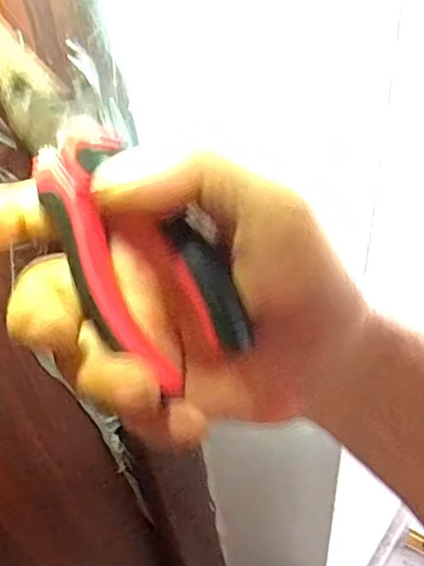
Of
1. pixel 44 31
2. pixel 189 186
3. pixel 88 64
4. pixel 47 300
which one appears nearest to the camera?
pixel 189 186

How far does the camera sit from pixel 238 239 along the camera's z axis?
18.2 centimetres

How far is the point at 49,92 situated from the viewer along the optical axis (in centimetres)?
20.8

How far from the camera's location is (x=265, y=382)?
214 millimetres

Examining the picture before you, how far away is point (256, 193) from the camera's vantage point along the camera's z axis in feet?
0.577

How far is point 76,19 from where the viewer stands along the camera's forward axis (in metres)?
0.272

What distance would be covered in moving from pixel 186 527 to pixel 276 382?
27.20 inches

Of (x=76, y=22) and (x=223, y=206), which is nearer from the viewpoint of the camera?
(x=223, y=206)

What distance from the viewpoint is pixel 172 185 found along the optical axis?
17.5 cm

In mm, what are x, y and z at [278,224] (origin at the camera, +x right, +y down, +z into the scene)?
(20, -17, 178)

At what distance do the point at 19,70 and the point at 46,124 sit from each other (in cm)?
2.1

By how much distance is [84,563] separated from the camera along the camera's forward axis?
2.127ft

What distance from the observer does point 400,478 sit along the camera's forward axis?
252 millimetres

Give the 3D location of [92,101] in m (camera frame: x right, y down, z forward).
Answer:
(-0.058, -0.088, 0.294)

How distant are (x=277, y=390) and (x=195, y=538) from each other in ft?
2.304

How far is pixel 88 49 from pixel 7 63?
0.260ft

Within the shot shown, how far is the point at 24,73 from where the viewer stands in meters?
0.210

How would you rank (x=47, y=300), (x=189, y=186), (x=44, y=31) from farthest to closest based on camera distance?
(x=44, y=31) → (x=47, y=300) → (x=189, y=186)

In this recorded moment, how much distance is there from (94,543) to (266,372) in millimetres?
528

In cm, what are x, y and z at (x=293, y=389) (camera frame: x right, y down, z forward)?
(3.0, 3.9, 21.6)

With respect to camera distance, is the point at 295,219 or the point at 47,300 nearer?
the point at 295,219

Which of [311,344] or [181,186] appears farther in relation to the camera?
[311,344]
